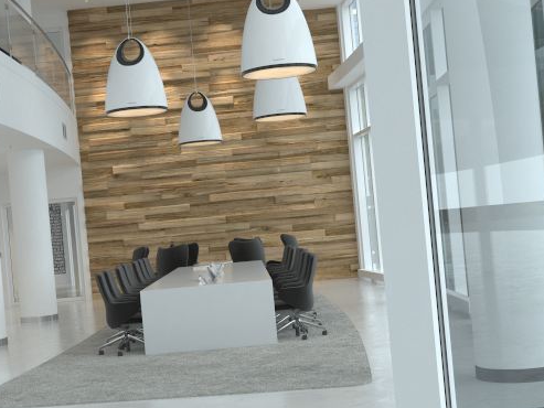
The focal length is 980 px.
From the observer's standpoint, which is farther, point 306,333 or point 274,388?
point 306,333

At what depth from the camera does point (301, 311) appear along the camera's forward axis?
37.5ft

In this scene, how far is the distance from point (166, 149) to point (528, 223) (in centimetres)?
2010

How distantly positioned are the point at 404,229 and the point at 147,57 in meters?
11.1

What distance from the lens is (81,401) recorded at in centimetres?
815

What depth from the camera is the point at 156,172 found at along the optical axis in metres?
22.3

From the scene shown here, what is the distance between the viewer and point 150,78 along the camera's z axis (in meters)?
13.4

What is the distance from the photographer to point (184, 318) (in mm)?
11005

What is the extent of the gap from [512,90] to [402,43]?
0.36m

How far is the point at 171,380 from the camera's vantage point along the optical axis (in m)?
8.91

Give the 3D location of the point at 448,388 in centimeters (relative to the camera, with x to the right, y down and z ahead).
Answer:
(48, 50, 269)

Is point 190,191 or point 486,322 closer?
point 486,322

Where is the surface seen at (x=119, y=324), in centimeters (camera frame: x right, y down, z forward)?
(-176, 139, 1117)

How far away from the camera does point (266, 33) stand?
10.9 meters

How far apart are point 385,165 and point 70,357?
30.0 ft

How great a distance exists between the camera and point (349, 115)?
22.1 m

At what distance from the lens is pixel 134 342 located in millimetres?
12261

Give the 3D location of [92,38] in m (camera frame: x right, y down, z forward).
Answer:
(-4.15, -3.83, 22.43)

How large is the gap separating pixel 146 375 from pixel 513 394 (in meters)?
7.15

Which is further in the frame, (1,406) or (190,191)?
(190,191)

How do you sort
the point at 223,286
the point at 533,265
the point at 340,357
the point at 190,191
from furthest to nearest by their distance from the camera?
the point at 190,191 → the point at 223,286 → the point at 340,357 → the point at 533,265

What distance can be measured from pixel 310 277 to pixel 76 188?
12173 millimetres

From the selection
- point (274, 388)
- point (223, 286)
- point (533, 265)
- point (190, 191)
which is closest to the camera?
point (533, 265)
